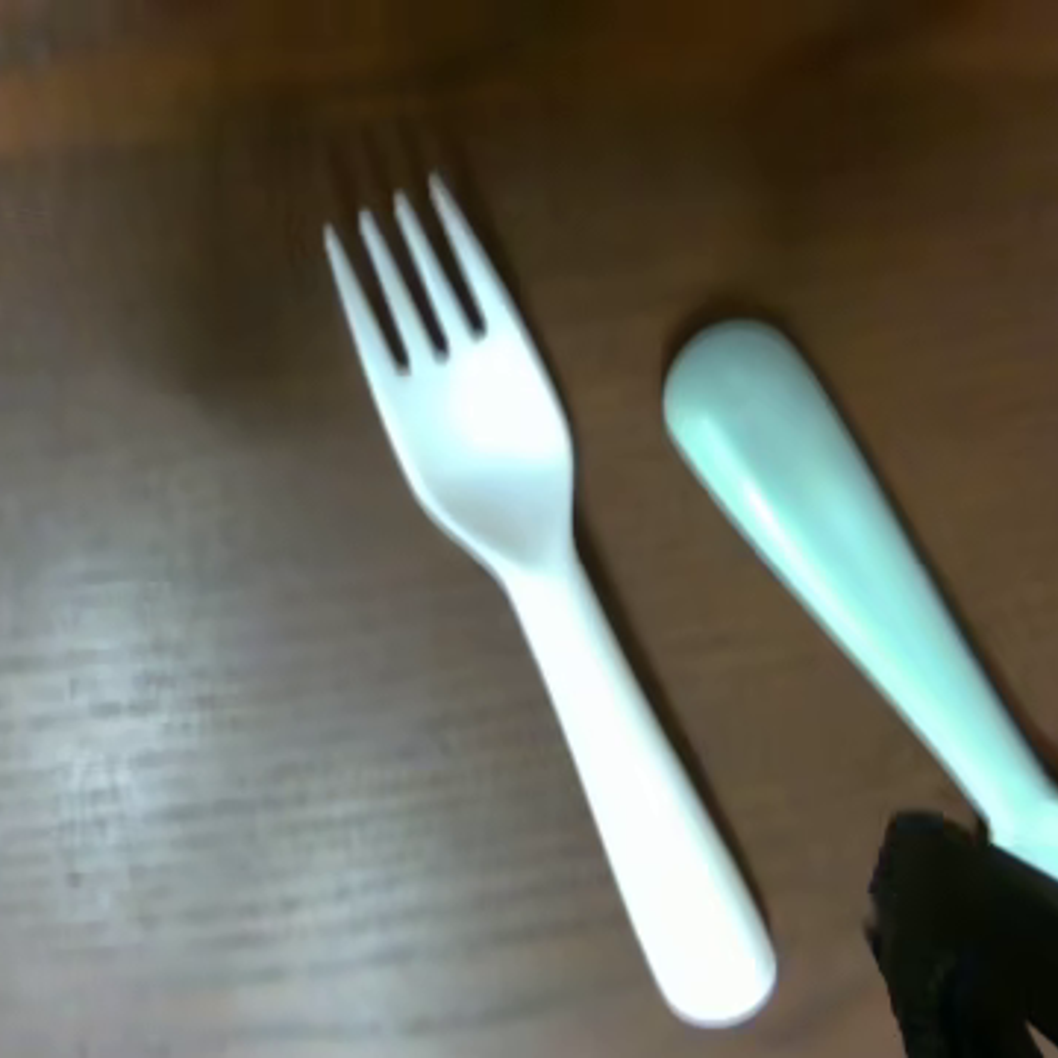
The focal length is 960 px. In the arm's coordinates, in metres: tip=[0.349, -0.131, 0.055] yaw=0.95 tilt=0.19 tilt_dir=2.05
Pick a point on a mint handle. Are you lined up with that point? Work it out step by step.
Mint handle: pixel (868, 615)
Going straight down, the gripper lands at: (384, 625)
Gap right in the image ≈ 0.083 m
Gap up in the image ≈ 0.001 m
Image right, in the arm's axes = (cos(yaw), sin(yaw)) = (cos(0.95), sin(0.95)) = (0.582, 0.813)
Image up, in the arm's axes = (-sin(yaw), cos(yaw)) = (-0.813, 0.582)
Move = gap right × image right + gap up × image up = 0.083 × (0.582, 0.813) + 0.001 × (-0.813, 0.582) = (0.047, 0.068) m
Target = tip + move = (0.349, -0.131) + (0.047, 0.068) = (0.396, -0.063) m
Distance to move = √(0.047² + 0.068²) = 0.083 m
Lined up (within 0.02 m)? 0.083 ≥ 0.02, so no
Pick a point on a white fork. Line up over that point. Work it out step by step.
White fork: pixel (521, 559)
Going straight down, the gripper lands at: (384, 625)
Gap right in the image ≈ 0.023 m
Gap up in the image ≈ 0.011 m
Image right, in the arm's axes = (cos(yaw), sin(yaw)) = (cos(0.95), sin(0.95)) = (0.582, 0.813)
Image up, in the arm's axes = (-sin(yaw), cos(yaw)) = (-0.813, 0.582)
Move = gap right × image right + gap up × image up = 0.023 × (0.582, 0.813) + 0.011 × (-0.813, 0.582) = (0.004, 0.025) m
Target = tip + move = (0.349, -0.131) + (0.004, 0.025) = (0.353, -0.106) m
Distance to move = √(0.004² + 0.025²) = 0.025 m
Lined up to begin with (within 0.02 m)? 0.025 ≥ 0.02, so no
